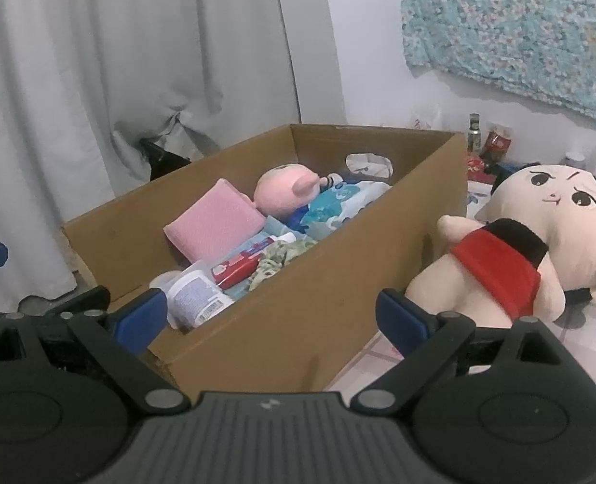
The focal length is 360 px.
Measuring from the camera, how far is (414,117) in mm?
1560

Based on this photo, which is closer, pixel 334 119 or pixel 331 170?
pixel 331 170

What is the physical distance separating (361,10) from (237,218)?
50.16 inches

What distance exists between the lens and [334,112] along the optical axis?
54.85 inches

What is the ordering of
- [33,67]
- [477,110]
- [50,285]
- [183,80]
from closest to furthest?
[33,67] < [50,285] < [183,80] < [477,110]

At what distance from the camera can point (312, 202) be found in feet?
1.461

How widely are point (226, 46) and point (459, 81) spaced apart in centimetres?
105.8

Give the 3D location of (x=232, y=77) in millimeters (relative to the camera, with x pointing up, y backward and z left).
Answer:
(628, -1254, 244)

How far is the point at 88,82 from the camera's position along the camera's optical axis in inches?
36.10

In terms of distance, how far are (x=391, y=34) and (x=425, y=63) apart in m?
0.215

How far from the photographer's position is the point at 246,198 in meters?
0.474

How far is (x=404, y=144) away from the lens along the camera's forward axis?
0.420m

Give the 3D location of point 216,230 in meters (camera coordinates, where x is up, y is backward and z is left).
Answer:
(0.014, -0.439, 0.101)

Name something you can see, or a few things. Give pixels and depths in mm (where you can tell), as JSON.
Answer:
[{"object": "open cardboard box", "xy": [304, 314]}, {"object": "red band", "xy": [496, 267]}, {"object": "pink sponge cloth", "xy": [212, 222], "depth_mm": 444}, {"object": "pink plush", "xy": [284, 188], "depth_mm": 455}]

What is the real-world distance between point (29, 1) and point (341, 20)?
1.110 metres

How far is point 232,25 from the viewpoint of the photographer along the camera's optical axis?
3.836 feet

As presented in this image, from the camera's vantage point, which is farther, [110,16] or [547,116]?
[547,116]

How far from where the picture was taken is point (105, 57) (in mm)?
928
